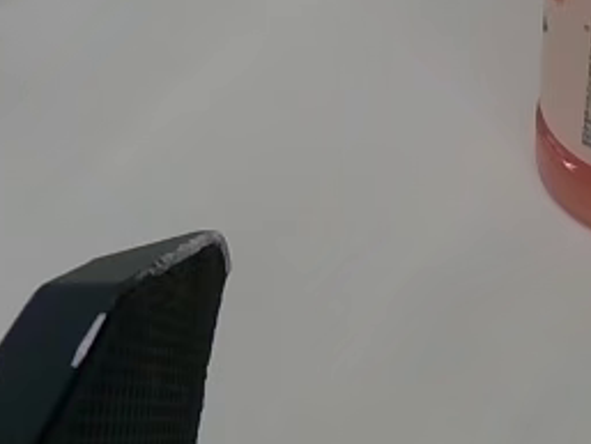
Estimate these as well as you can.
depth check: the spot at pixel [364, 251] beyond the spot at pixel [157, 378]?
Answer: Yes
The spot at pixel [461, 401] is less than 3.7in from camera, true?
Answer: No
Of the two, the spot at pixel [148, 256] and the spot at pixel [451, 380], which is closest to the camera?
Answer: The spot at pixel [148, 256]
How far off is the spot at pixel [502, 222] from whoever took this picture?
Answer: Approximately 9.3in
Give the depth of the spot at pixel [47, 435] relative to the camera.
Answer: Approximately 2.6in
